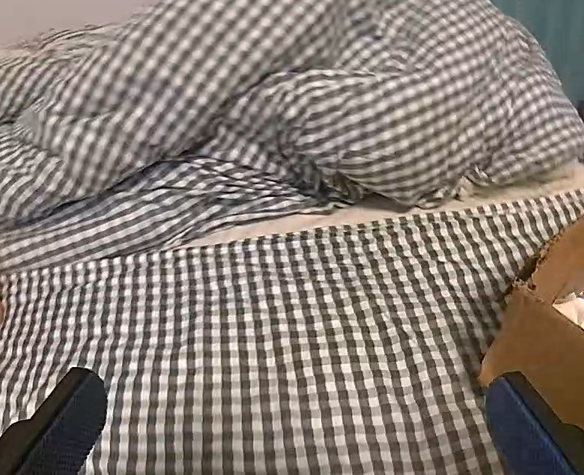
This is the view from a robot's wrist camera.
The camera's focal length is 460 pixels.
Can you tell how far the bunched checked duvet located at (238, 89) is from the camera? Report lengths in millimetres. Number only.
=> 523
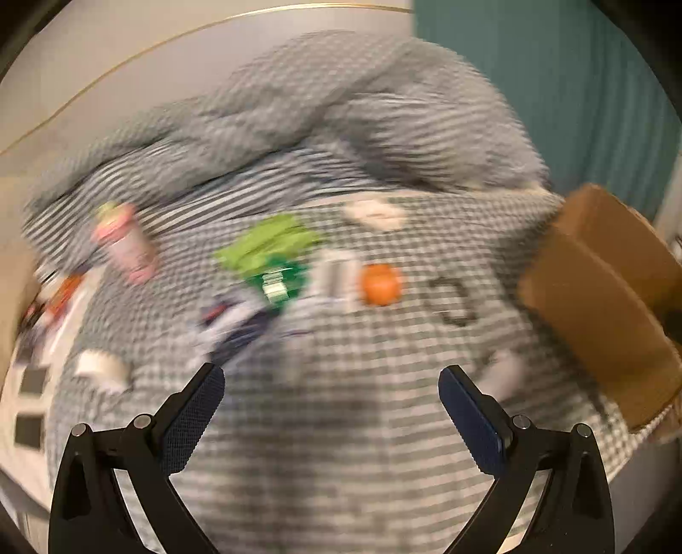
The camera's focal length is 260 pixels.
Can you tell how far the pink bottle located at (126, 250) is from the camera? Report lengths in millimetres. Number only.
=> 343
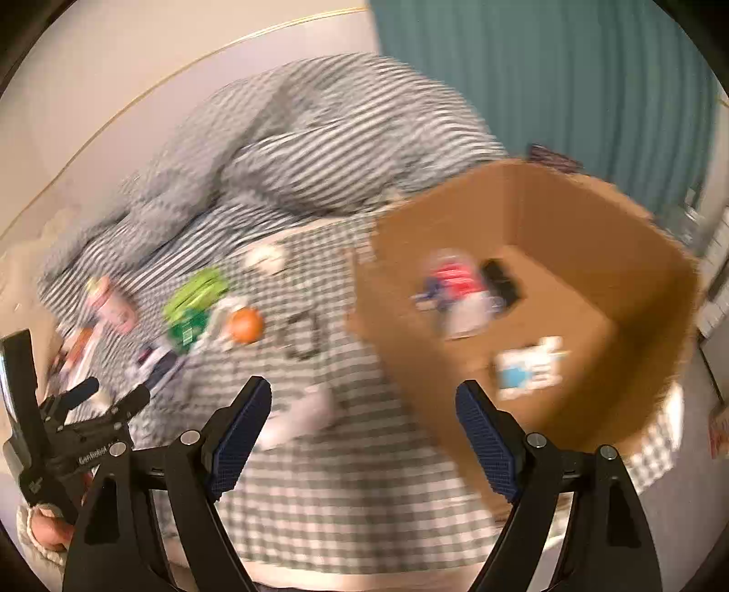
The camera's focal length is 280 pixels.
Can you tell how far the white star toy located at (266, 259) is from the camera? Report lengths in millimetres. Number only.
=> 486
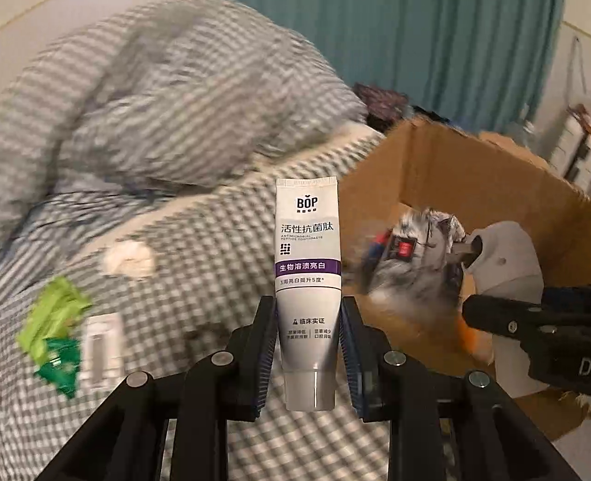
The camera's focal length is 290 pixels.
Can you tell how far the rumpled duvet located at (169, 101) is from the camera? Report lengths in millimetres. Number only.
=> 332
